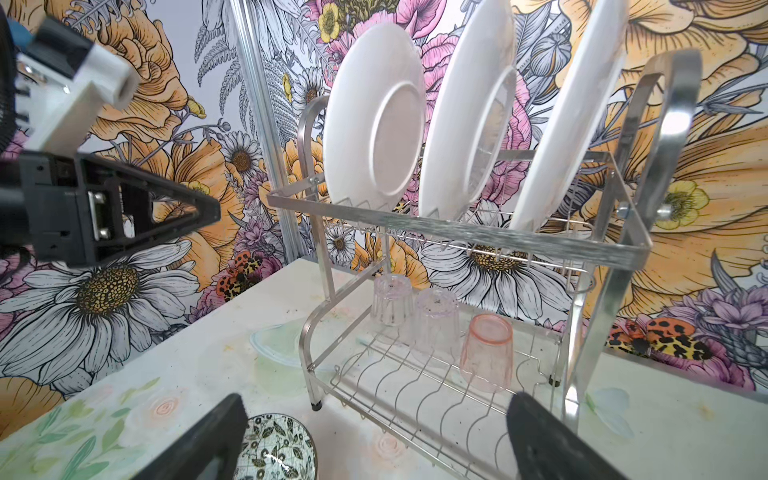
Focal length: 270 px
Is the translucent pink cup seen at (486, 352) currently to the left of your hand? (Y/N) Answer: N
In the camera frame, which vertical direction should the end effector take to avoid the rack seen at (454, 431): down or up? Answer: up
The location of the translucent pink cup seen at (486, 352): how do I move the rack seen at (454, 431) there, using the camera's left/right, up/down and forward/back? Answer in centimetres. Roughly is fine. Answer: 3 to the right, 12 up, 3 back
